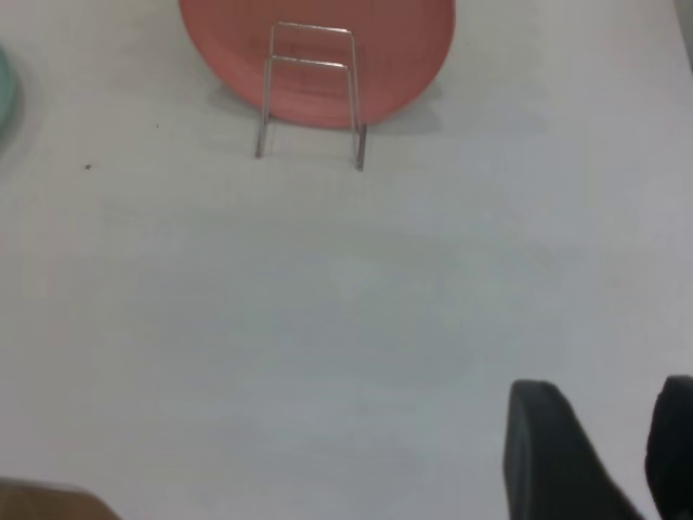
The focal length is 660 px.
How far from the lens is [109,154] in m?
0.541

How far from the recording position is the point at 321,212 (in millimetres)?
520

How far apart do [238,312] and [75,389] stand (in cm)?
11.8

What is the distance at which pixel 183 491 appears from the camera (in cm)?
40.6

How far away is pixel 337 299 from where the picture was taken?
0.480 metres

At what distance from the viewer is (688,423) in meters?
0.115

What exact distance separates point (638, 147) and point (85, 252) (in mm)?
460

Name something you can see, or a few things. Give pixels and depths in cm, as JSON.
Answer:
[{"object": "rack", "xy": [311, 62], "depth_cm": 53.6}]

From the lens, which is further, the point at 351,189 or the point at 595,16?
the point at 595,16

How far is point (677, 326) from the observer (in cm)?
48.0

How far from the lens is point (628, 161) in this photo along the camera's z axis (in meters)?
0.560

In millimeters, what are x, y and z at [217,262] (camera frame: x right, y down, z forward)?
(-92, -2, 492)

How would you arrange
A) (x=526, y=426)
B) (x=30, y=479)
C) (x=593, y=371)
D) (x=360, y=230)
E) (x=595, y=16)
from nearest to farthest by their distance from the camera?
(x=526, y=426), (x=30, y=479), (x=593, y=371), (x=360, y=230), (x=595, y=16)

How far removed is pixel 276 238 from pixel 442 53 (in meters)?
0.187

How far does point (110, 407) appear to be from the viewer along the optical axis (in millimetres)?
432

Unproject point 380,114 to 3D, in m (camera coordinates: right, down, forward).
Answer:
(0.033, -0.125, 0.545)

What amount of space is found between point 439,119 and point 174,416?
0.332m

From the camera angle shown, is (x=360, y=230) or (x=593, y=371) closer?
(x=593, y=371)
